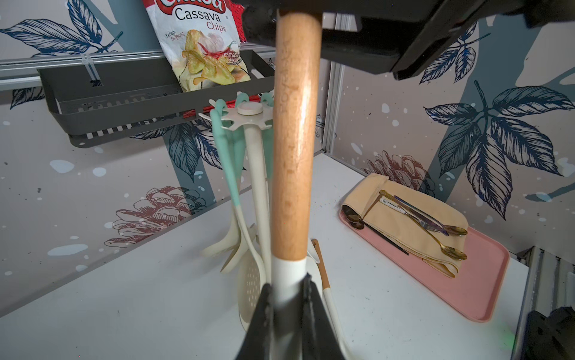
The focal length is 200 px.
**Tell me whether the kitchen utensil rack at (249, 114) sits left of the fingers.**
Yes.

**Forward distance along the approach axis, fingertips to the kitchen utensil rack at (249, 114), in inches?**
Roughly 5.7 inches.

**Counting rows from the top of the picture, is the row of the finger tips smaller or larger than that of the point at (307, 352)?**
Smaller.

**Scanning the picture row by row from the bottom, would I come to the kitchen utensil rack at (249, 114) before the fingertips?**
No.

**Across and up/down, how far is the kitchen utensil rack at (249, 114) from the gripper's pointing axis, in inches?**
Left 1.4 inches, up 1.9 inches.

